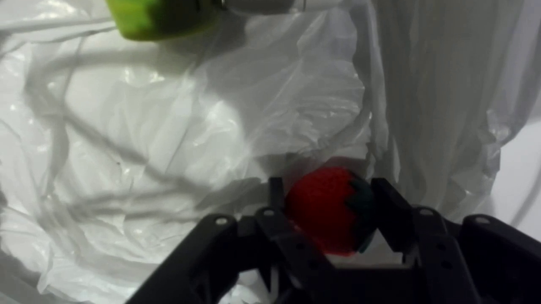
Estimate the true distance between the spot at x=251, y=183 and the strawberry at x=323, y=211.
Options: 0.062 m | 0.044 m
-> 0.044 m
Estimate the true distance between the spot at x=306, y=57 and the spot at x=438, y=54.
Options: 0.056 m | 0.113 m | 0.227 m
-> 0.056 m
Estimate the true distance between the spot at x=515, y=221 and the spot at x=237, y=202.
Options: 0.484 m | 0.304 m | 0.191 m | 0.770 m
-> 0.191 m
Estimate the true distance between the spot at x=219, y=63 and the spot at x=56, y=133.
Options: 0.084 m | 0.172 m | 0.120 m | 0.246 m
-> 0.084 m
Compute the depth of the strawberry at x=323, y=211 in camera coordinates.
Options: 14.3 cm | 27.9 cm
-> 14.3 cm
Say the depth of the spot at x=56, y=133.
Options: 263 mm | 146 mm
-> 146 mm
